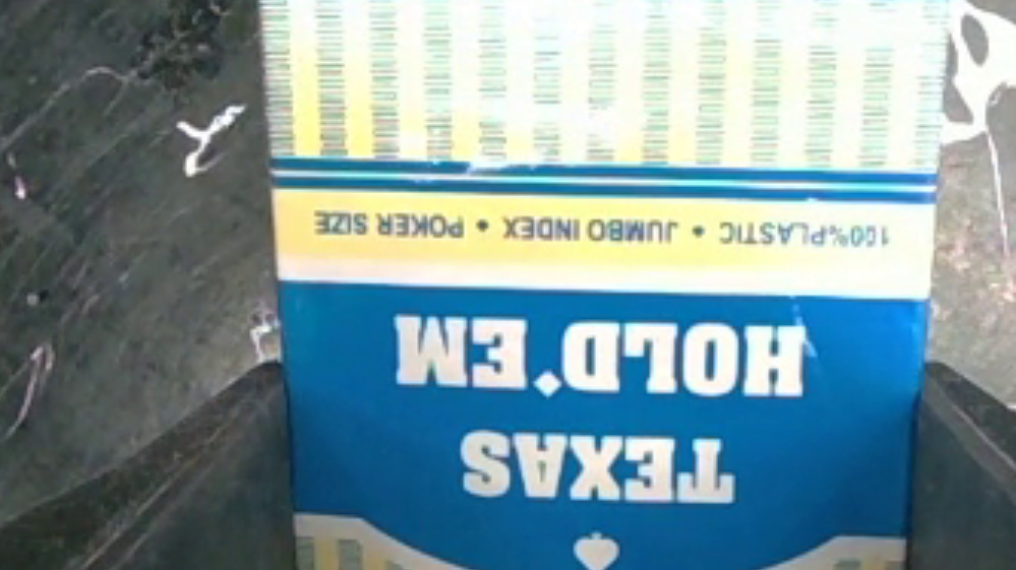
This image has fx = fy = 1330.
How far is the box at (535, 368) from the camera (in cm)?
13.2
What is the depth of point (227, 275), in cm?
25.0
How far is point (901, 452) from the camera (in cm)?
13.2
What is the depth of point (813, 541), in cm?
13.4
